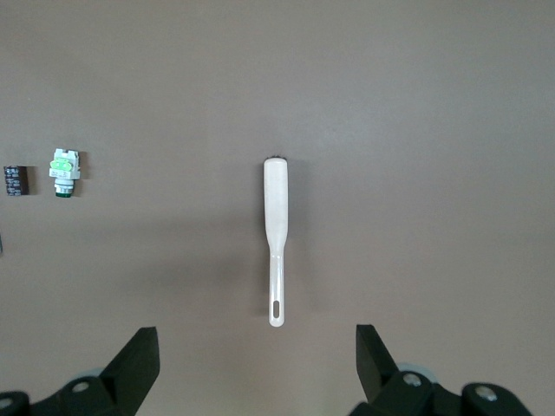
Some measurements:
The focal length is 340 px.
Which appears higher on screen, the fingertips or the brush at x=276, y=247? The brush at x=276, y=247
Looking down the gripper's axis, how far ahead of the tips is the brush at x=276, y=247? 16.2 inches
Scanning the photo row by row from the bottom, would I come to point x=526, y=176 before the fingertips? Nope
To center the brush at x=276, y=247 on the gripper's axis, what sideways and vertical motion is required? Right: 0.3 inches and down: 2.1 inches
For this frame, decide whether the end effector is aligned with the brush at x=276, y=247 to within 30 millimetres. Nope
